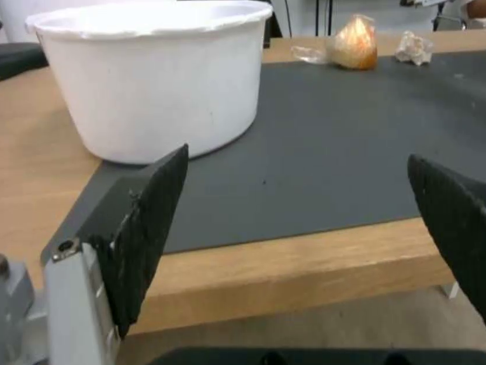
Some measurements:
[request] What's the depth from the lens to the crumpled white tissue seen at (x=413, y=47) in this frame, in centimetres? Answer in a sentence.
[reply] From the lens, the crumpled white tissue seen at (x=413, y=47) is about 51.1 centimetres away.
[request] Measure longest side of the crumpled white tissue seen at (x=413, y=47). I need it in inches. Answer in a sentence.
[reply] The longest visible dimension of the crumpled white tissue seen at (x=413, y=47) is 2.4 inches.
